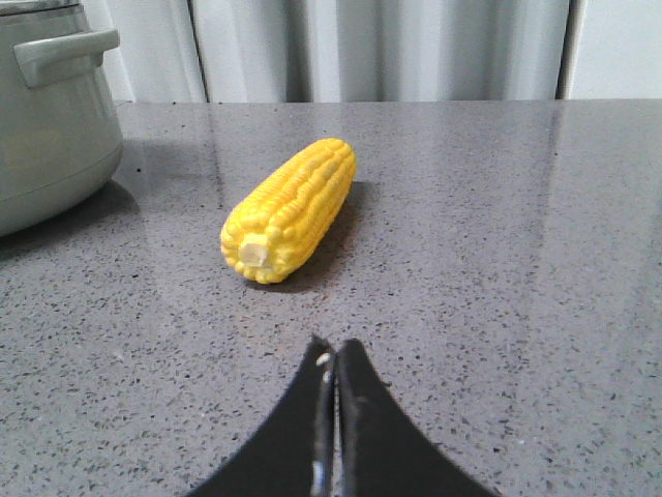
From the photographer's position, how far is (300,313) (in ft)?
0.847

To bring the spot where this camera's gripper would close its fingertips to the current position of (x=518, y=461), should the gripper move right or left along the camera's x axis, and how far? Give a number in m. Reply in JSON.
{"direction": "right", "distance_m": 0.063}

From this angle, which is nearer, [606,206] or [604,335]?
[604,335]

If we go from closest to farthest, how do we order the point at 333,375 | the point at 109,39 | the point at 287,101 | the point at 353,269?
the point at 333,375 → the point at 353,269 → the point at 109,39 → the point at 287,101

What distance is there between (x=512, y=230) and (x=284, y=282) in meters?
0.151

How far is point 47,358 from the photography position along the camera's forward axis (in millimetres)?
236

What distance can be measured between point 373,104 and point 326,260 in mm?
383

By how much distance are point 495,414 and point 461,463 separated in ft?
0.089

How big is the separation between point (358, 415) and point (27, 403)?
0.619 ft

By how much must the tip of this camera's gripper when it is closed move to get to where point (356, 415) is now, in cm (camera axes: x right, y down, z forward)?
(0.3, -0.3, -3.5)

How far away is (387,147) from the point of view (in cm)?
48.7

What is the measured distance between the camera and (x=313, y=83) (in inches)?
26.62

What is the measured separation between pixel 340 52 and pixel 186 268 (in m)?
0.437

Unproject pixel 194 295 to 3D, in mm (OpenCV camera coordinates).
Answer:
(-77, 32, 277)

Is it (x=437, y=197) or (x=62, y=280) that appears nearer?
(x=62, y=280)

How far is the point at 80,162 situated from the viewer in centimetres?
35.1

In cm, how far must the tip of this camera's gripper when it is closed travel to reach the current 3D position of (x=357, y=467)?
4.8

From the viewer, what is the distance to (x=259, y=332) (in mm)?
245

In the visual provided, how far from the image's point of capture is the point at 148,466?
0.182 meters

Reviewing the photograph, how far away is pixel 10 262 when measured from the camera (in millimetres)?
318

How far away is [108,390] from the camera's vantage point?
0.216 metres

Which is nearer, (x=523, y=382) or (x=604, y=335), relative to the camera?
(x=523, y=382)

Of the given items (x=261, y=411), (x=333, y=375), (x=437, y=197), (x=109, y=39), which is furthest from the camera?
(x=437, y=197)

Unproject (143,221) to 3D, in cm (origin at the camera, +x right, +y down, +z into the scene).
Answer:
(-13.7, -1.2, 36.2)

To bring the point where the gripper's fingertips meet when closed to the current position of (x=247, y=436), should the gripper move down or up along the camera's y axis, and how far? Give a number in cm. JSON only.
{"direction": "down", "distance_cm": 4.3}

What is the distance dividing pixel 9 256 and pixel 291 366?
21.7 cm

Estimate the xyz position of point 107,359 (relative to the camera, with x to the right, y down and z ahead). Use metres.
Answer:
(-0.104, 0.056, 0.234)
